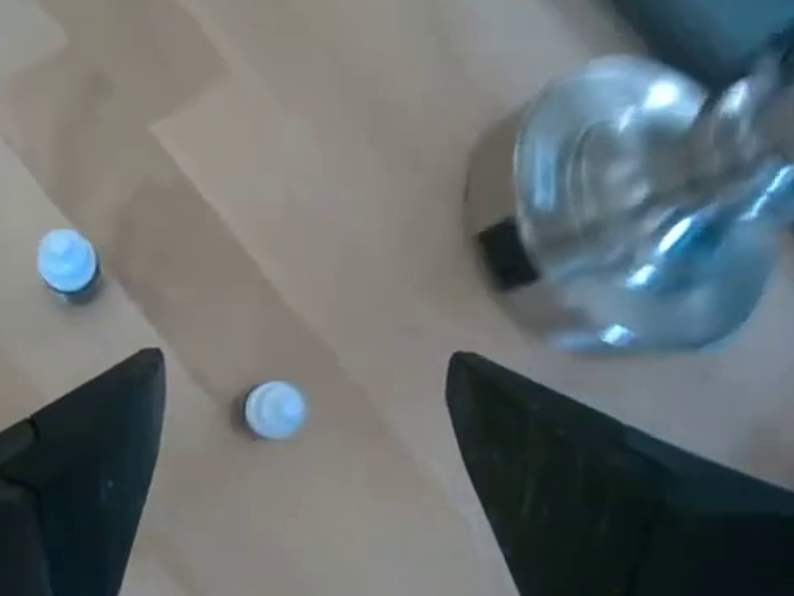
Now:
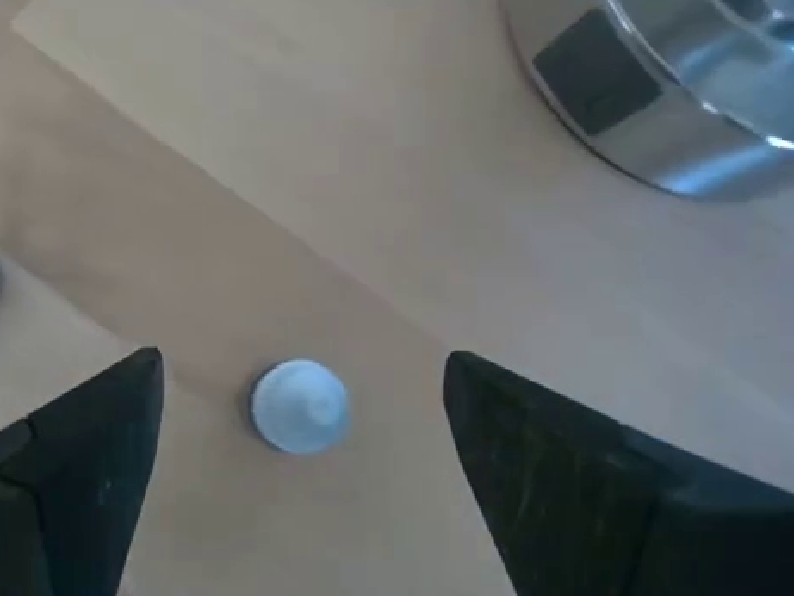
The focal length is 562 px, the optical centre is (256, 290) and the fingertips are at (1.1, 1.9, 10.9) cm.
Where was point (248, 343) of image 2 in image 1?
[246, 363]
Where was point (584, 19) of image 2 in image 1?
[506, 221]
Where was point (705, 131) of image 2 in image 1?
[563, 314]
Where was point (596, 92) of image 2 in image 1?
[506, 267]
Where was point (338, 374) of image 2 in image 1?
[301, 399]
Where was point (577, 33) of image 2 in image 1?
[499, 228]
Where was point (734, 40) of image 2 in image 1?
[589, 262]
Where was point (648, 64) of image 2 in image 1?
[533, 261]
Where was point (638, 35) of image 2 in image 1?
[530, 242]
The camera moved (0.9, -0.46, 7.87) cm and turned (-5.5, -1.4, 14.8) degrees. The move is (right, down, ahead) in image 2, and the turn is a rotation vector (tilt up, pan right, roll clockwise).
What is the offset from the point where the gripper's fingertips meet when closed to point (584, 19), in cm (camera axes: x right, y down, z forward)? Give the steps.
In image 1: (506, 221)
Lens distortion: small
Corrected for the turn = (506, 221) rotated by (5.5, 1.4, -14.8) degrees = (494, 99)
Parallax in x = 494 - 584 = -90 px
Pixels from centre = 494 - 256 = 238 px
Depth = (focal length * move right - pixels from centre * move ahead) / parallax = (562 * 0.9 - 238 * 7.87) / (-90) = (505.8 - 1873.06) / (-90) = -1367.26 / (-90) = 15.2 cm
Right of the camera = (x - centre x) * depth / focal length = (584 - 256) * 15.2 / 562 = 8.9 cm
Down from the camera = (y - centre y) * depth / focal length = (19 - 290) * 15.2 / 562 = -7.3 cm
From the fingertips = (right, down, depth) - fingertips = (8.9, -7.3, 15.2) - (1.1, 1.9, 10.9) = (7.8, -9.2, 4.3) cm
Would the fingertips close on that exact spot? no
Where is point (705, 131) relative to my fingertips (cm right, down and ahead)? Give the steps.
In image 1: (563, 314)
Lens distortion: small
Corrected for the turn = (563, 314) rotated by (5.5, 1.4, -14.8) degrees = (572, 178)
Parallax in x = 572 - 705 = -133 px
Pixels from centre = 572 - 256 = 316 px
Depth = (focal length * move right - pixels from centre * move ahead) / parallax = (562 * 0.9 - 316 * 7.87) / (-133) = (505.8 - 2486.92) / (-133) = -1981.12 / (-133) = 14.9 cm
Right of the camera ~ 12.1 cm
Down from the camera ~ -4.3 cm
From the fingertips = (right, down, depth) - fingertips = (12.1, -4.3, 14.9) - (1.1, 1.9, 10.9) = (11.0, -6.2, 4.0) cm
Would the fingertips close on that exact spot? no
